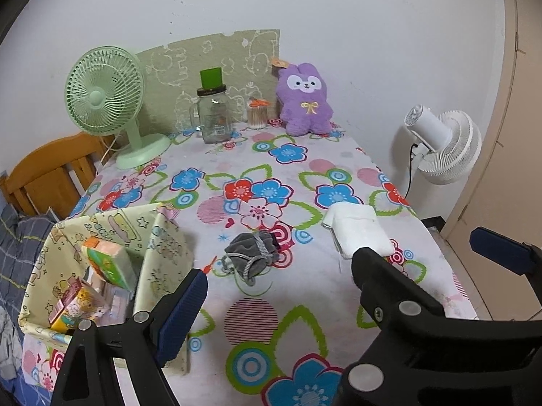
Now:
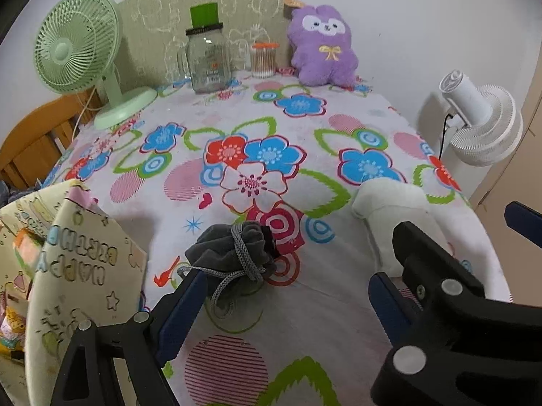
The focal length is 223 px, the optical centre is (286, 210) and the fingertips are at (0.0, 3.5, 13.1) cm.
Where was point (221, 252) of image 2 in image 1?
[248, 246]
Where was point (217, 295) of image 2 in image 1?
[247, 270]
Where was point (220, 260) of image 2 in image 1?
[248, 250]
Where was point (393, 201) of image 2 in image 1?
[348, 216]
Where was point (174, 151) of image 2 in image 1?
[199, 190]
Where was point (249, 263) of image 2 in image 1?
[265, 251]
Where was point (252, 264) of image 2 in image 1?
[266, 251]
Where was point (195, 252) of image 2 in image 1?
[231, 248]
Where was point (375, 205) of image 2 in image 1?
[337, 219]
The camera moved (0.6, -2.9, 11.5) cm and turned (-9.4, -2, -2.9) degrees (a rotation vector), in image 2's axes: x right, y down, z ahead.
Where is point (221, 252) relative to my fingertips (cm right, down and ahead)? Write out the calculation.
In image 1: (248, 246)
Lens distortion: small
With the camera's turn undone = (248, 246) rotated by (9.4, 2, 2.9) degrees = (256, 207)
Parallax in y = 207 - 252 = -45 px
Pixels from centre = 207 - 210 = -3 px
Depth = (focal length * move down - pixels from centre * move ahead) / parallax = (223 * (-2.9) - (-3) * 11.5) / (-45) = (-646.7 - (-34.5)) / (-45) = -612.2 / (-45) = 13.6 cm
Right of the camera ≈ -4.1 cm
Down from the camera ≈ 2.7 cm
From the fingertips = (right, down, depth) - fingertips = (-4.1, 2.7, 13.6) - (0.0, 3.5, 13.1) = (-4.1, -0.8, 0.5) cm
Between the fingers? maybe
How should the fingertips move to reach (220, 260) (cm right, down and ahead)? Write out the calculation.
In image 1: (248, 250)
Lens distortion: small
With the camera's turn undone = (248, 250) rotated by (9.4, 2, 2.9) degrees = (255, 211)
Parallax in y = 211 - 260 = -49 px
Pixels from centre = 211 - 210 = 1 px
Depth = (focal length * move down - pixels from centre * move ahead) / parallax = (223 * (-2.9) - 1 * 11.5) / (-49) = (-646.7 - 11.5) / (-49) = -658.2 / (-49) = 13.4 cm
Right of the camera ≈ -4.2 cm
Down from the camera ≈ 3.1 cm
From the fingertips = (right, down, depth) - fingertips = (-4.2, 3.1, 13.4) - (0.0, 3.5, 13.1) = (-4.2, -0.4, 0.3) cm
Between the fingers? maybe
